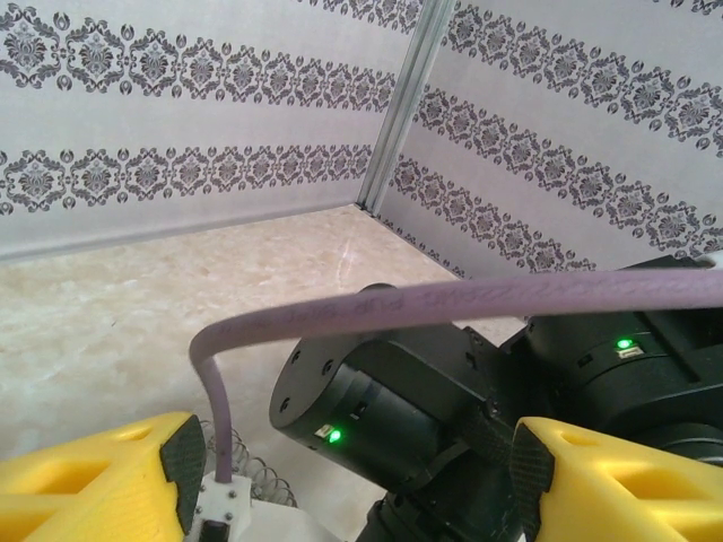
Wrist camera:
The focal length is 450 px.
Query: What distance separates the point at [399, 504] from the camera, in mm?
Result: roughly 196 mm
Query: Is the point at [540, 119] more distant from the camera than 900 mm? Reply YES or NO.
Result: NO
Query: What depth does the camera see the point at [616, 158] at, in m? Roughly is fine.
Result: roughly 0.63 m
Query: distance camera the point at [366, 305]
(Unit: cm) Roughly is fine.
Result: roughly 9 cm
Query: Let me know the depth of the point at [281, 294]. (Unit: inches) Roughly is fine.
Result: roughly 22 in
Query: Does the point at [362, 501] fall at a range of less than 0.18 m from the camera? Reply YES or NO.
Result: NO
